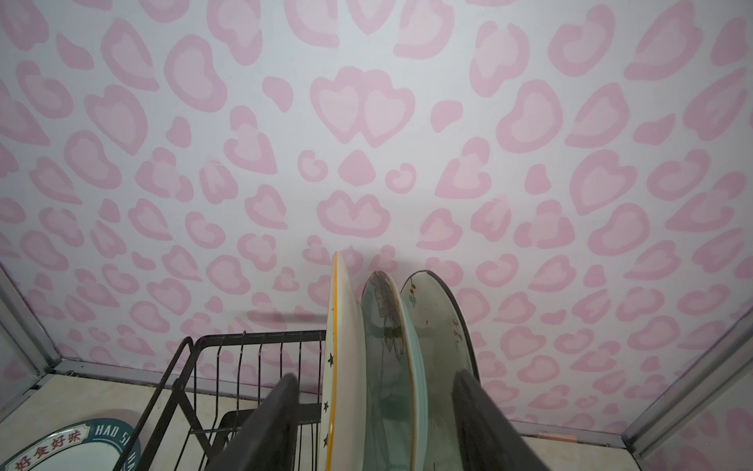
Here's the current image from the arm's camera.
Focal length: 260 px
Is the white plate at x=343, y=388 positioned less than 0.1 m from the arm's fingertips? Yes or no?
yes
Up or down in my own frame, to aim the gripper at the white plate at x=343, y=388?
down
